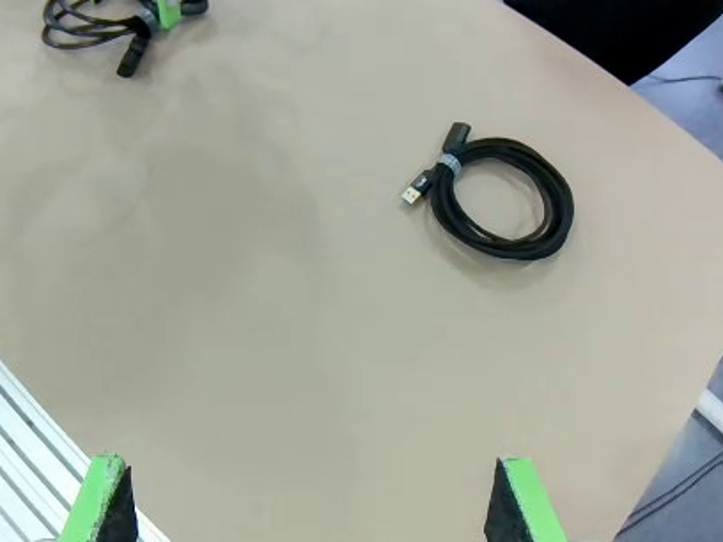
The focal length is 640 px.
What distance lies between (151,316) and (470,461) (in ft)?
0.907

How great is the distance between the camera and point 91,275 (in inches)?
19.92

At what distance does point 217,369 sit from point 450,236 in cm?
22.1

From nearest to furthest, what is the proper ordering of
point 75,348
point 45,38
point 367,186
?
point 75,348
point 367,186
point 45,38

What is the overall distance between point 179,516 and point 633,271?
0.429 metres

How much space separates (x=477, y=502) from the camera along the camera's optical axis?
17.96 inches

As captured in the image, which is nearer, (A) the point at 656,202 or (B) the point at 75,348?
(B) the point at 75,348

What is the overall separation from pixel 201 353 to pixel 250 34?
32.9cm

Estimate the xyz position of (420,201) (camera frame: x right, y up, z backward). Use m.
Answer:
(0.051, 0.060, -0.548)

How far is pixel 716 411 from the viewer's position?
4.511 ft

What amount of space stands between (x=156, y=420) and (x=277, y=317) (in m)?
0.125

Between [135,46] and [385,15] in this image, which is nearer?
[135,46]

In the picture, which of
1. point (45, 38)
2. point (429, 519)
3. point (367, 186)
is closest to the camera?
point (429, 519)

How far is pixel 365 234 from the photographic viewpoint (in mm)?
533

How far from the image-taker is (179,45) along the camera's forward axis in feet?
1.978

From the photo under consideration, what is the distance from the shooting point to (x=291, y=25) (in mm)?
617

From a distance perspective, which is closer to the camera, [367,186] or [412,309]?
[412,309]

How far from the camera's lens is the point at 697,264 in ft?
1.782

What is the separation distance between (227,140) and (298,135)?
0.064 meters

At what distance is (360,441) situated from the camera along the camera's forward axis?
0.468m

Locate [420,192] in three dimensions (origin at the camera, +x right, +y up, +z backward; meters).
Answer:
(0.051, 0.067, -0.539)

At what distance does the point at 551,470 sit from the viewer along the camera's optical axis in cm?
46.8

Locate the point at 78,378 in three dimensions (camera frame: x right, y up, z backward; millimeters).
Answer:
(-225, -85, -473)
